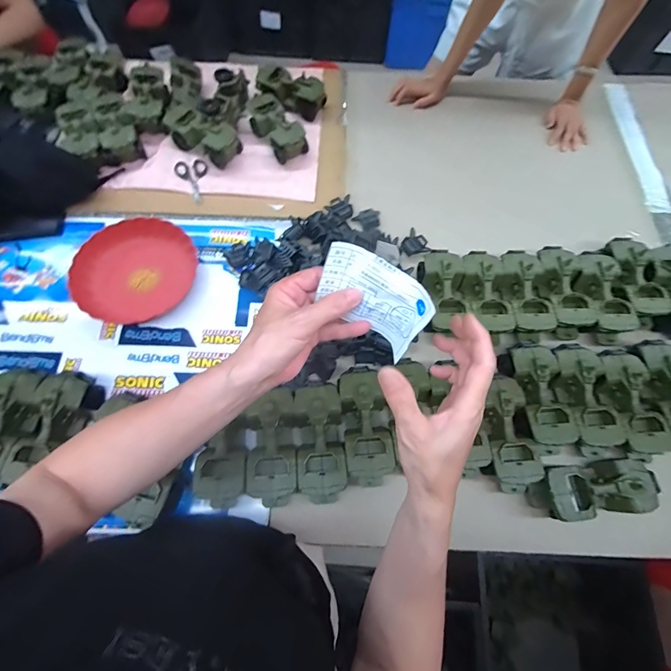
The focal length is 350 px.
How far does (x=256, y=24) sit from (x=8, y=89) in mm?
1587

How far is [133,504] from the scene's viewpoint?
0.525 m

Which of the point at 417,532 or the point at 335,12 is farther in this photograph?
the point at 335,12

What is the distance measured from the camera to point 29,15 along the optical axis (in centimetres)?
98.7

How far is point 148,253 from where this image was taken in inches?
29.23

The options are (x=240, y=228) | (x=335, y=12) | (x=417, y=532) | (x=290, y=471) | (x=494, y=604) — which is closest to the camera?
(x=417, y=532)

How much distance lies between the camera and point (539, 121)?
0.924 meters

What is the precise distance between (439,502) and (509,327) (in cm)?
47.6

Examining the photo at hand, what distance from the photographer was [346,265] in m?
0.289

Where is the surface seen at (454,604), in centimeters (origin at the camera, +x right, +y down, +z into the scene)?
(30.5, 69.4, 90.4)

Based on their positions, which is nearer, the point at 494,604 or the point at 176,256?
the point at 176,256

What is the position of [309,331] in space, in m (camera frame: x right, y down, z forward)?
(-0.021, -0.003, 0.285)

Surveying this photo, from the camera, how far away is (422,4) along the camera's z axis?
1777mm

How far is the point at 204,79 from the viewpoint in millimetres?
915

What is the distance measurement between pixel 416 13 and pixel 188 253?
196.7cm

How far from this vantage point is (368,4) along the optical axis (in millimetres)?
1888

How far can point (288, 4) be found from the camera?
6.097 feet

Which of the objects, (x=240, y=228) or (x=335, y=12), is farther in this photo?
(x=335, y=12)

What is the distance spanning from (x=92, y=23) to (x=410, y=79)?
49.98 inches

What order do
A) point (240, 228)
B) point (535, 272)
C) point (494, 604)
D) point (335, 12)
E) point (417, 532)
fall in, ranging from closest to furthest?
point (417, 532) → point (535, 272) → point (240, 228) → point (494, 604) → point (335, 12)

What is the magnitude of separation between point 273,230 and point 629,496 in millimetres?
796

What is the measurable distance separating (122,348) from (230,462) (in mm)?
327

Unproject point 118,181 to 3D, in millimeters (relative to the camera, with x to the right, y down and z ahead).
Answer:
(-511, -362, 827)
